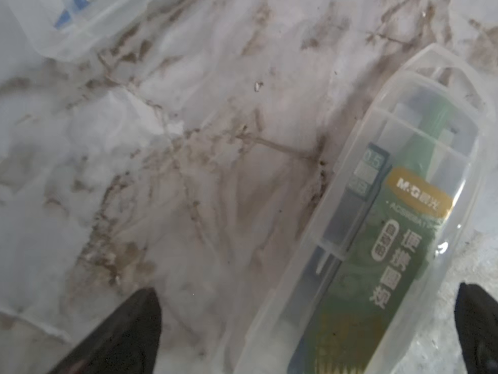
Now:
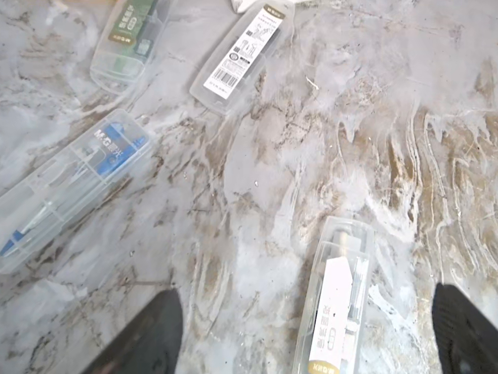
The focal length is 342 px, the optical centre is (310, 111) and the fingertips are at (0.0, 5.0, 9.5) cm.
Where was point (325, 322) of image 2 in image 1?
out of view
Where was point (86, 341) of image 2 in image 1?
[177, 206]
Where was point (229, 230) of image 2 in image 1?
[444, 95]
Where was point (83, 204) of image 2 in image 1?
out of view
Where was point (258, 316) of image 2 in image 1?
[469, 278]
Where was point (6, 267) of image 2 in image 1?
[61, 51]
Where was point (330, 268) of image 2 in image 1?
out of view
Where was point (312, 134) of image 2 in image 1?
out of view
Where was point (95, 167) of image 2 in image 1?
out of view
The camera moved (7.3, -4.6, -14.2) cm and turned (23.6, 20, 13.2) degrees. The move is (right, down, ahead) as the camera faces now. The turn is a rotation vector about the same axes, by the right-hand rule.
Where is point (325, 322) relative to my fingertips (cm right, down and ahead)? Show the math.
Match in image 1: out of view, so can't triangulate
Depth by eye: about 23.9 cm
Right of the camera: about 1.1 cm
Down from the camera: about 13.8 cm
Offset = (right, down, depth) - fingertips = (1.1, 13.8, 23.9) - (0.0, 5.0, 9.5) = (1.1, 8.8, 14.4) cm
Between the fingers? no
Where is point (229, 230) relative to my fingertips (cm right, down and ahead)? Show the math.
Match in image 1: (444, 95)
Lens distortion: small
With the camera's turn undone = (444, 95) rotated by (-23.6, -20, -13.2) degrees = (331, 221)
Shift in x = 331 - 229 = 102 px
Pixels from centre = 331 - 310 = 21 px
Depth = (focal length * move right - pixels from centre * move ahead) / shift = (342 * 7.3 - 21 * (-14.2)) / 102 = (2496.6 - (-298.2)) / 102 = 2794.8 / 102 = 27.4 cm
Right of the camera: about -6.6 cm
Down from the camera: about 8.9 cm
Offset = (right, down, depth) - fingertips = (-6.6, 8.9, 27.4) - (0.0, 5.0, 9.5) = (-6.6, 3.9, 17.9) cm
Between the fingers? no
